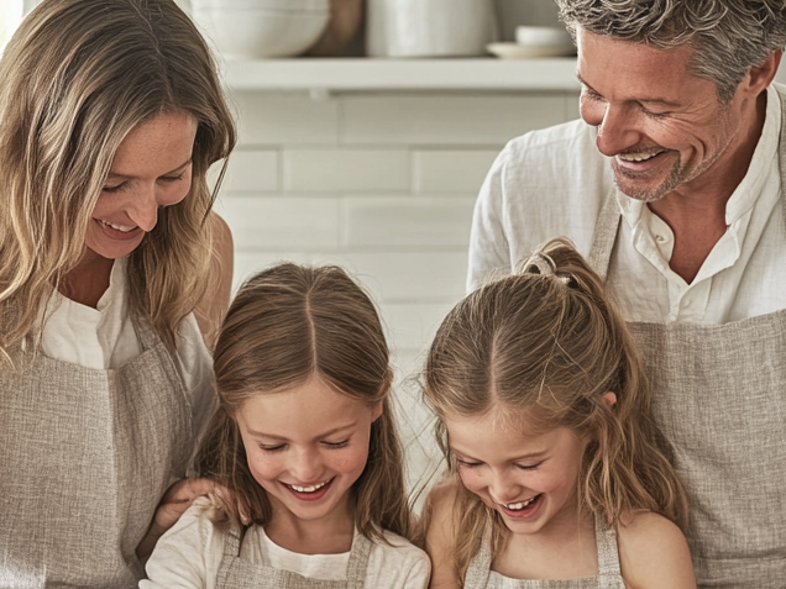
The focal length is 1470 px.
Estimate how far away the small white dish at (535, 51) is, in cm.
282.6
